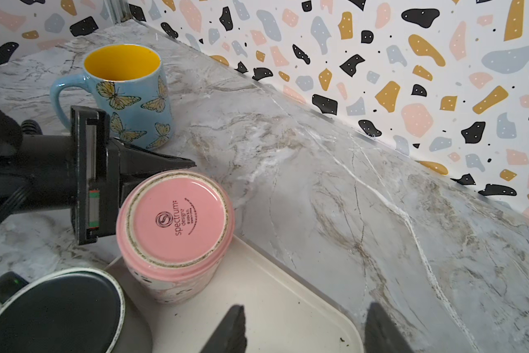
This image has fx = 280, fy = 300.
With the blue butterfly mug at x=131, y=98 as the goal, is the required motion of the cream tray at x=302, y=347 to the left or to the right in the image?
a) right
b) left
=> b
Is the black mug at x=49, y=338 positioned on the right or on the left of the cream tray at x=302, y=347, as seen in the image?
a) left
b) right
=> a
Is the black mug at x=49, y=338 sitting left or right of the pink mug at x=177, y=231 in the photo?
a) right
b) left
=> b
To be placed on the pink mug at x=177, y=231, does the blue butterfly mug at x=131, y=98 have to go down or up in the frame?
a) up
b) down
=> b
Relative to the cream tray at x=302, y=347, is the black mug at x=49, y=338 closer to or farther from the camera?
a) farther
b) closer
=> b
